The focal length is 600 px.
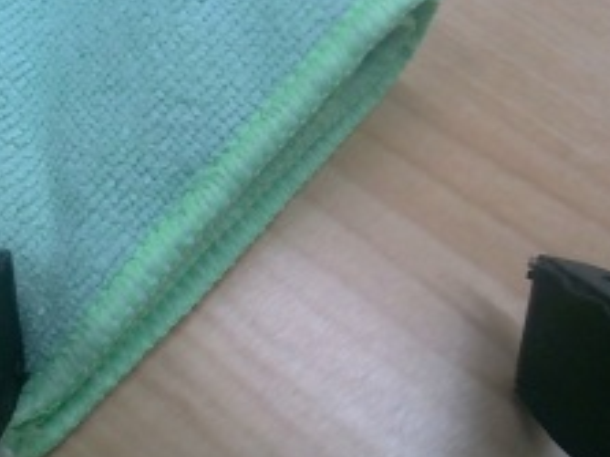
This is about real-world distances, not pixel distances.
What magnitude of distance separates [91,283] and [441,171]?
73 mm

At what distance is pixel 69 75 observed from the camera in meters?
0.091

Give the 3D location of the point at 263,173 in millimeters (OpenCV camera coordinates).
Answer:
(-7, -9, 96)

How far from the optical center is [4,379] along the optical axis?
75 mm

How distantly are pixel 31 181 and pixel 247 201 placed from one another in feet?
0.112

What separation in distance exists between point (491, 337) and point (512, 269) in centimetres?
1.4

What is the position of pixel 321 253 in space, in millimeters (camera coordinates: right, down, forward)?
(3, 5, 113)

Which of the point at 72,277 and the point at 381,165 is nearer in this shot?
the point at 72,277

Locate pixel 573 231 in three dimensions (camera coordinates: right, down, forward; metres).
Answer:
(0.050, 0.001, 0.120)

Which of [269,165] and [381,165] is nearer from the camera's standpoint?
[269,165]

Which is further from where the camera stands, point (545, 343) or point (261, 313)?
point (261, 313)

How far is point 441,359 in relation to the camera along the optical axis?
0.107 m

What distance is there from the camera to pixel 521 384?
103mm

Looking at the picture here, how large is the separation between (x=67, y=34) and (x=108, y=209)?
0.105ft

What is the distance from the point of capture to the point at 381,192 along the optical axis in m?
0.120

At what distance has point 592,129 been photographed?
0.131m

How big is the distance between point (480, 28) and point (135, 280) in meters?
0.099

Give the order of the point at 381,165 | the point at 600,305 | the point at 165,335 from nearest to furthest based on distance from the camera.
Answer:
1. the point at 600,305
2. the point at 165,335
3. the point at 381,165

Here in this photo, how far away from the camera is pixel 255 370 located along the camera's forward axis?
0.335 feet

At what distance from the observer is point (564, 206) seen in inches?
4.82

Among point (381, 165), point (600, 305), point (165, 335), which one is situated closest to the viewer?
point (600, 305)

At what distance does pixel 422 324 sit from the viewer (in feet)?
0.358
